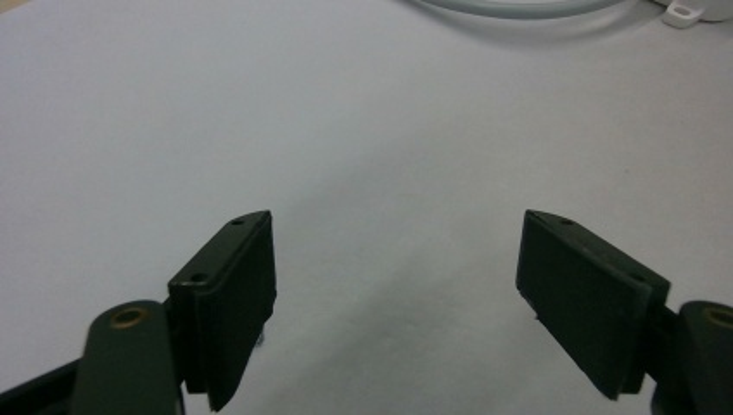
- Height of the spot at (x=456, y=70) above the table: 0.0 centimeters
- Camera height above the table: 13.6 centimeters
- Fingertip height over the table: 3.2 centimeters
